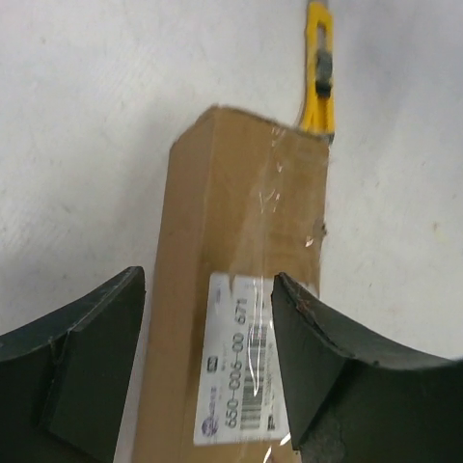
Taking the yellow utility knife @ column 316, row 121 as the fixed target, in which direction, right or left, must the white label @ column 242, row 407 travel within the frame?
right
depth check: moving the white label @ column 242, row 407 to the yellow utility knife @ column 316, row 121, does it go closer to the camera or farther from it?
farther
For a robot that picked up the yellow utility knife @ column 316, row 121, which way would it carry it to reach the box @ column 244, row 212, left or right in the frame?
left
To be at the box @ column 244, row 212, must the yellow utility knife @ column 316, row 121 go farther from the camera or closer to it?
closer
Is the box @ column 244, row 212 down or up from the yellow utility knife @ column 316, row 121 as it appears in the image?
down
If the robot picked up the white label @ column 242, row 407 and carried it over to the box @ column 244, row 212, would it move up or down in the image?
up
